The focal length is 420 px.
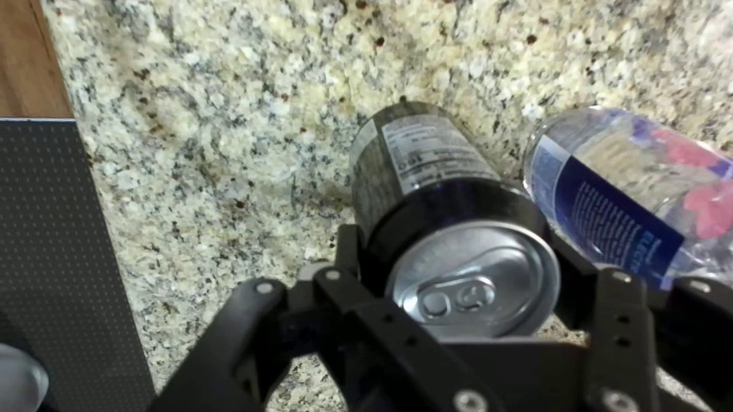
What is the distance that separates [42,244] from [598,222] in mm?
1399

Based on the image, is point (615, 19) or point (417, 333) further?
point (615, 19)

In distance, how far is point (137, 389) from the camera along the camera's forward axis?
1.468 m

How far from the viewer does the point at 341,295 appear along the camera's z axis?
0.111 metres

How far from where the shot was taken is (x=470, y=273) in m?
0.128

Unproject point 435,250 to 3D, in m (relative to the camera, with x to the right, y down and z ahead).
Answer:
(0.020, 0.013, 0.125)

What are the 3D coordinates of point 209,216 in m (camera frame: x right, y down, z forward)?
(-0.096, 0.006, 0.252)

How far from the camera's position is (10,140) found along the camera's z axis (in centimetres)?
101.8

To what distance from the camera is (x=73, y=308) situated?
1272 mm

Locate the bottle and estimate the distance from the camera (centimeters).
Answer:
(619, 212), 16.7 centimeters

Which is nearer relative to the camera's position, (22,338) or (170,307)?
(170,307)

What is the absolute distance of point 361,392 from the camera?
0.101 metres

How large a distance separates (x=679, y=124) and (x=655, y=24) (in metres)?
0.065

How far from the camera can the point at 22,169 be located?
41.47 inches

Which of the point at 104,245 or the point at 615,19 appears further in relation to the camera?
the point at 104,245

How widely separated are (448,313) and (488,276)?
17mm

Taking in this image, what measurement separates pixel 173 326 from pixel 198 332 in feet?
0.055

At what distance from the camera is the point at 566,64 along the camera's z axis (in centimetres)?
22.8
